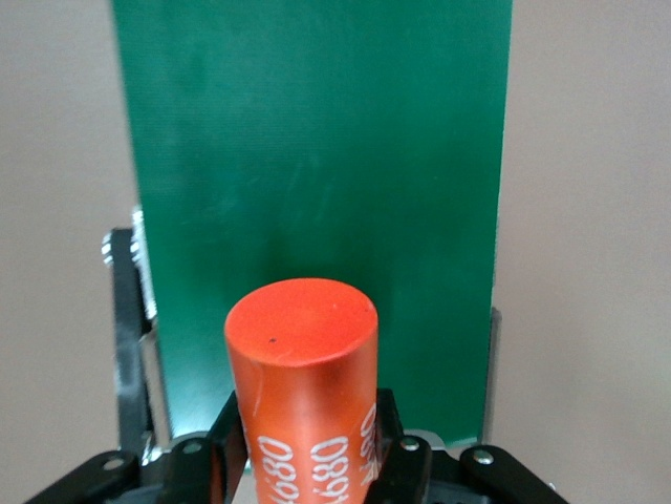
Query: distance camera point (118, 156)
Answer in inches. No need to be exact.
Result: About 9 inches
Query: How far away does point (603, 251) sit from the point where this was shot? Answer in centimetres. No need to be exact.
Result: About 27 centimetres
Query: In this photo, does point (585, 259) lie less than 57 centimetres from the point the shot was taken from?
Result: Yes
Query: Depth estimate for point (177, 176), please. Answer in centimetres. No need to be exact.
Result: About 16 centimetres
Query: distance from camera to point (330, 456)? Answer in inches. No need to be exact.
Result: About 5 inches
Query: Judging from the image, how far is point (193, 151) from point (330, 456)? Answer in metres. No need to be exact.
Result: About 0.12 metres
